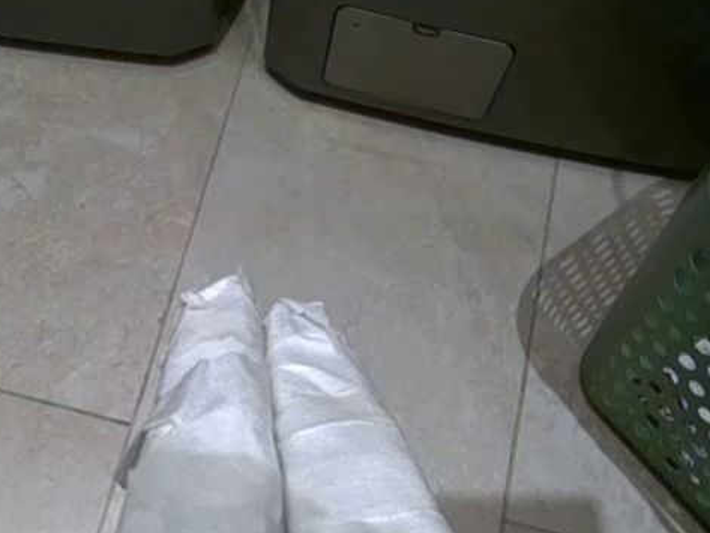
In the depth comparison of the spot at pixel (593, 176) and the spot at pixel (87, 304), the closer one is the spot at pixel (87, 304).
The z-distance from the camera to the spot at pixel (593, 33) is 92.0 cm.
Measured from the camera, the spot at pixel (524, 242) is 102.1 cm away.
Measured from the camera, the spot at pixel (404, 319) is 95.8 cm away.
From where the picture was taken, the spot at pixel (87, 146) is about 99.0 cm away.
